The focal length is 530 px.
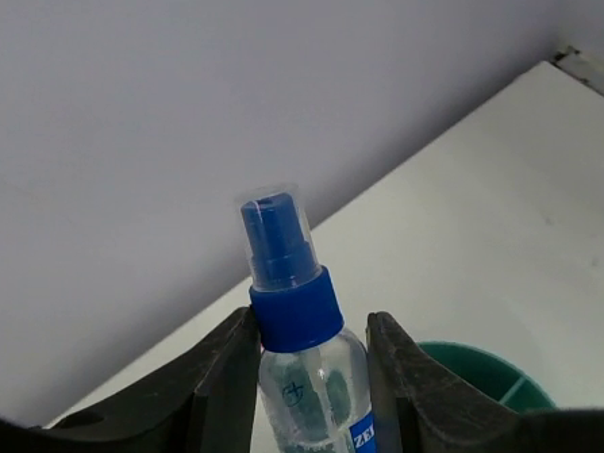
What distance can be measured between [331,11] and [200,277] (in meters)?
0.241

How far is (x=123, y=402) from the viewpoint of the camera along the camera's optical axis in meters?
0.083

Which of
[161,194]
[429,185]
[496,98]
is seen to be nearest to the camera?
[161,194]

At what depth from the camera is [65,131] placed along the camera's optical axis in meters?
0.318

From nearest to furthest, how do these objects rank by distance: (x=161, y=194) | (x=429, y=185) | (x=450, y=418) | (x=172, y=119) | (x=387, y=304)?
(x=450, y=418) < (x=172, y=119) < (x=161, y=194) < (x=387, y=304) < (x=429, y=185)

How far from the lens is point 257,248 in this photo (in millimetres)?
132

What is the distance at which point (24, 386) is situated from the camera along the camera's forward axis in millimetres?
434

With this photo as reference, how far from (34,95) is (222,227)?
0.180 metres

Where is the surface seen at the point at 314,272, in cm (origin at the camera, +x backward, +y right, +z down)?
(-13.5, 0.3, 1.2)

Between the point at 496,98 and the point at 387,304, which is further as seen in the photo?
the point at 496,98

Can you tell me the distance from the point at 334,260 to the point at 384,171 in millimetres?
115

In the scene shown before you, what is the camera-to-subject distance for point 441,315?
1.306 feet

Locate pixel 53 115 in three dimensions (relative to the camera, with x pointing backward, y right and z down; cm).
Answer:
(-30.8, -13.9, -6.1)

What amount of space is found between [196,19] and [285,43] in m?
0.067

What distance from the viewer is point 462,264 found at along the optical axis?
1.367ft

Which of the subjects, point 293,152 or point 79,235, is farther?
point 293,152

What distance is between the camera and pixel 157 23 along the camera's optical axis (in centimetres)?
30.8

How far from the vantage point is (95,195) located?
35.6 centimetres

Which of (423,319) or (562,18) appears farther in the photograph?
(562,18)

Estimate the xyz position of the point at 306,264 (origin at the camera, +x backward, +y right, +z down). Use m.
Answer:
(-0.133, 0.001, 0.010)

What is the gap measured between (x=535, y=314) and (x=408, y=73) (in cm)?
22.1

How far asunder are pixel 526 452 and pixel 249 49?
0.343 m

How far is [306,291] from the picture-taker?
13.1 centimetres
